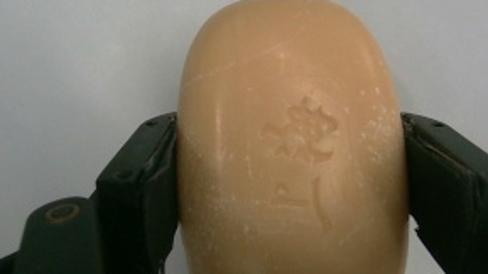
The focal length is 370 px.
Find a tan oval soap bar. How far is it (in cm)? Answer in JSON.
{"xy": [292, 183], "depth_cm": 7.4}
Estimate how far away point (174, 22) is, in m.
0.152
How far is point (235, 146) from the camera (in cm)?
7.7
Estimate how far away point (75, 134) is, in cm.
13.8
